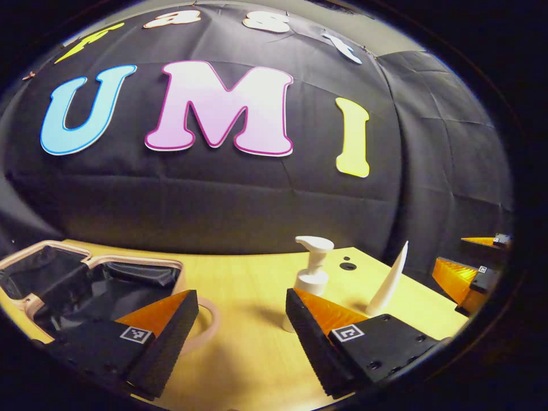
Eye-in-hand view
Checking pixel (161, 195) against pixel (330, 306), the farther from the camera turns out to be pixel (161, 195).
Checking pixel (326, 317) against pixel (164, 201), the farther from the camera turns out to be pixel (164, 201).
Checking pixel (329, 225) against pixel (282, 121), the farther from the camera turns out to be pixel (329, 225).
